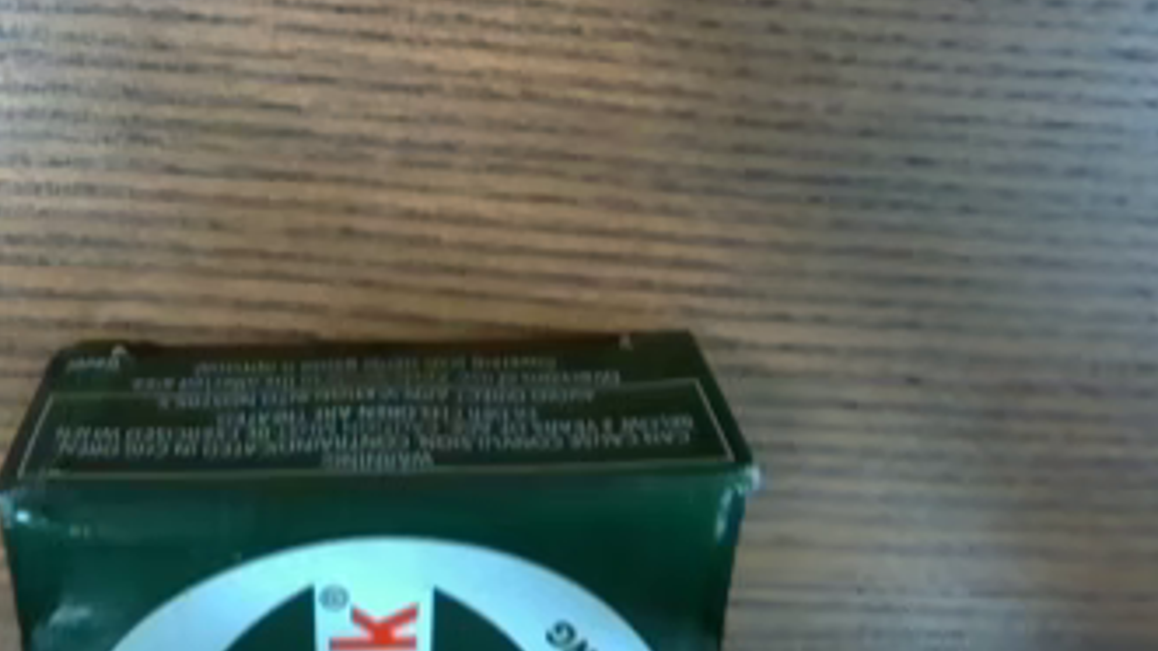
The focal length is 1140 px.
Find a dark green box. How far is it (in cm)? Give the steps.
Pixel: (376, 547)
Endpoints: (26, 649), (718, 649)
Apparent span = 718 - 26 = 692 px
True span ≈ 6.0 cm
Depth = focal length · true span / apparent span = 1140 · 6.0 / 692 = 9.9 cm
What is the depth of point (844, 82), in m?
0.108
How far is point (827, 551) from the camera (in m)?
0.131
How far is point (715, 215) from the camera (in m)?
0.113
